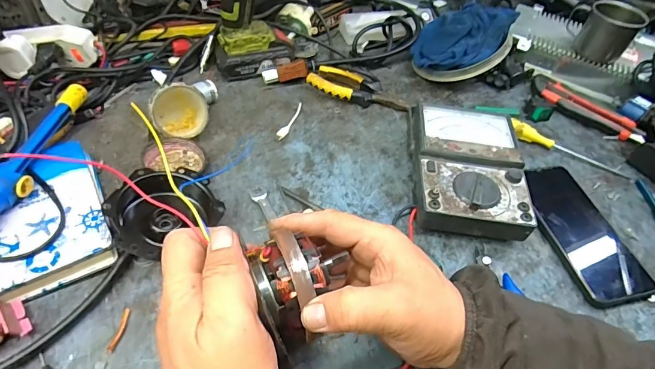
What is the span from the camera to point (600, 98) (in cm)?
58.7

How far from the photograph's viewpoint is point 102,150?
44.9 centimetres

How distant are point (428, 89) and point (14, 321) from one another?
20.87 inches

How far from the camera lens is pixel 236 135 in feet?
1.59

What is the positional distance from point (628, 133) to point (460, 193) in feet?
1.03

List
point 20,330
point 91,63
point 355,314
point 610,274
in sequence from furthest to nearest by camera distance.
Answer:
point 91,63
point 610,274
point 20,330
point 355,314

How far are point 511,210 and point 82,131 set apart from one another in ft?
1.57

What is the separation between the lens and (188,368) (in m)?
0.21

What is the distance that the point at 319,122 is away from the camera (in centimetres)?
51.0

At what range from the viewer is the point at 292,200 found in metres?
0.42

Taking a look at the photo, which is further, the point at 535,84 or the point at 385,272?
the point at 535,84

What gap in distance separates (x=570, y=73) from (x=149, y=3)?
616mm

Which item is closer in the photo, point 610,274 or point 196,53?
point 610,274

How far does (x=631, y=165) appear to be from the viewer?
504mm

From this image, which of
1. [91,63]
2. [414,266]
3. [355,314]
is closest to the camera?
[355,314]

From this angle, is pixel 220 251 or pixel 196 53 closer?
pixel 220 251

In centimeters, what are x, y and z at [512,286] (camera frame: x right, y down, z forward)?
(16.9, 9.4, 36.8)

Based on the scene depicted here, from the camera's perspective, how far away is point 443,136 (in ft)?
1.48

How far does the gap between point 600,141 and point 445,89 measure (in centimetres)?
21.4

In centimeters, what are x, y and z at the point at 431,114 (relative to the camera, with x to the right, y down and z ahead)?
(12.2, -8.2, 47.2)

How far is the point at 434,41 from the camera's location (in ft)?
1.91

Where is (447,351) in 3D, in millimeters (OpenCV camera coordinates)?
(75, 104, 251)

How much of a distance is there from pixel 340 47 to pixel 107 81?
336 mm
